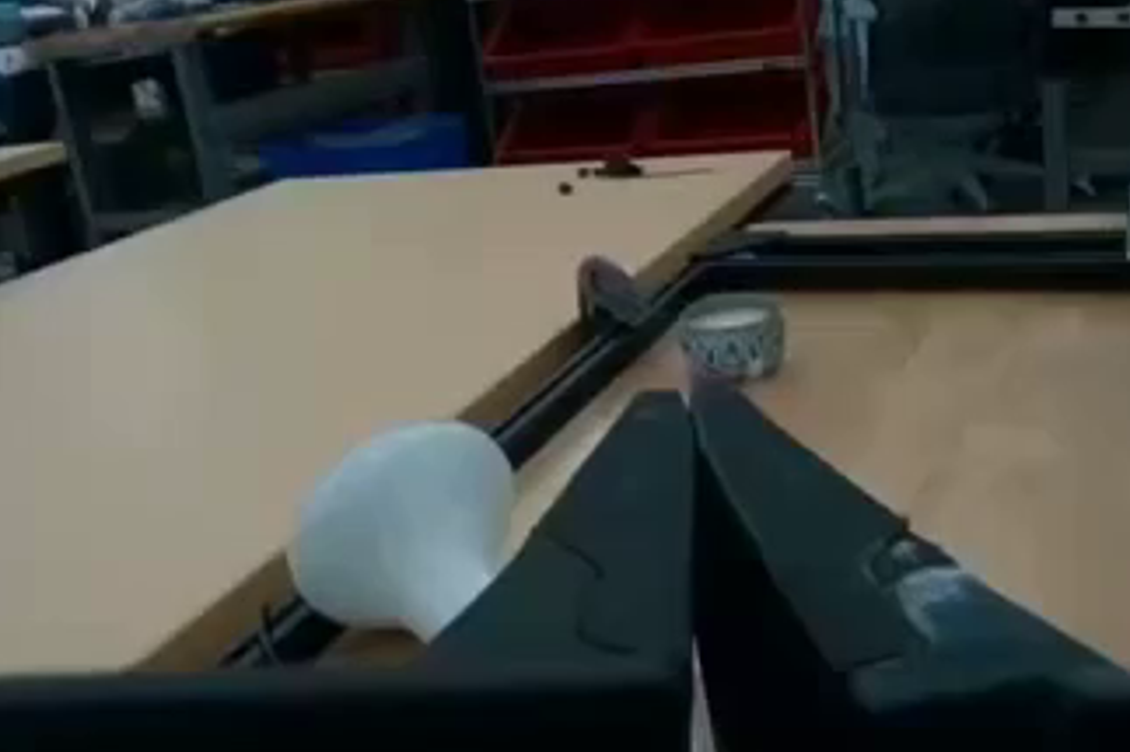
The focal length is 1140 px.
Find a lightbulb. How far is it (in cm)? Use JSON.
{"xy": [404, 519], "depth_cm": 43.2}
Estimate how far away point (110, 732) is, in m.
0.035
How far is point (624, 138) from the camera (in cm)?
370.3
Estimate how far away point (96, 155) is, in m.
3.579
